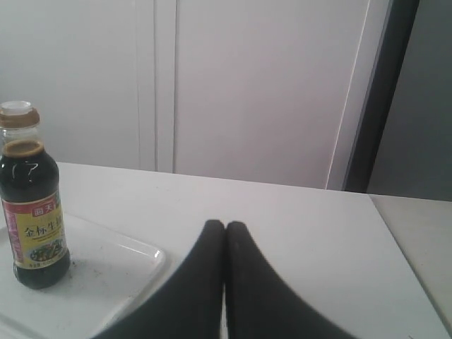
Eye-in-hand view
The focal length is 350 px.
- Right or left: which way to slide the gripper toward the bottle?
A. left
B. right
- A.
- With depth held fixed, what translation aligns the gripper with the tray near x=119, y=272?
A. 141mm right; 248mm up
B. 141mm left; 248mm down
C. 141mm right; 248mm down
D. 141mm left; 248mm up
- B.
